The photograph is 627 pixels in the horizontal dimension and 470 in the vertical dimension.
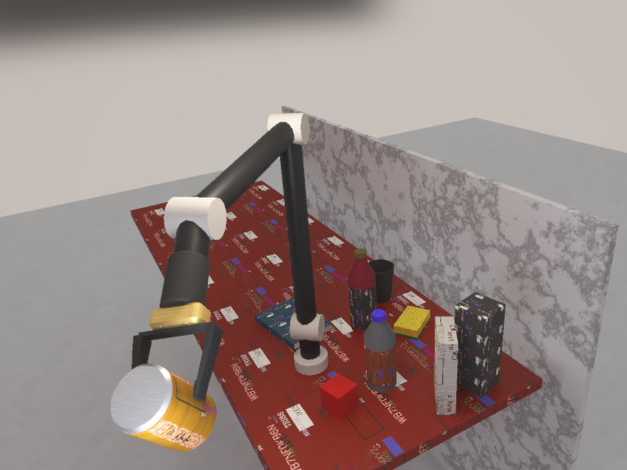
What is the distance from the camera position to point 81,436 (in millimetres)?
2274

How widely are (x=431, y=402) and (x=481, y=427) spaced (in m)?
0.674

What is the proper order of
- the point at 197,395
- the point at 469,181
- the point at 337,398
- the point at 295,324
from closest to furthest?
the point at 197,395
the point at 337,398
the point at 295,324
the point at 469,181

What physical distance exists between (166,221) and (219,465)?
1.611 meters

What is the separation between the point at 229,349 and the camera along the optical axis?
52.05 inches

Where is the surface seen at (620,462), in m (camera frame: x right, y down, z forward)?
(1.139, 0.846, 1.849)

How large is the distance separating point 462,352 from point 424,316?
24.6 centimetres

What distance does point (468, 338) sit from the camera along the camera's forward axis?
104.5 centimetres

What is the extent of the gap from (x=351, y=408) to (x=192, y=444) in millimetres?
530

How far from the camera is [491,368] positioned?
42.02 inches

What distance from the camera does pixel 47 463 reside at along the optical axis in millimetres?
2160

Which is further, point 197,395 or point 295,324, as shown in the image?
point 295,324

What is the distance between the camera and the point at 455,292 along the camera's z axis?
5.141ft

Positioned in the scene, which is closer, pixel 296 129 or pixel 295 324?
pixel 296 129

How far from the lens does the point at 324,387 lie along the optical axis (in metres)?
1.077

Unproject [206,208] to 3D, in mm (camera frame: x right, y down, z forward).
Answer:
(-145, -36, 723)

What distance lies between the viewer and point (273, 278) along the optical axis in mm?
1631
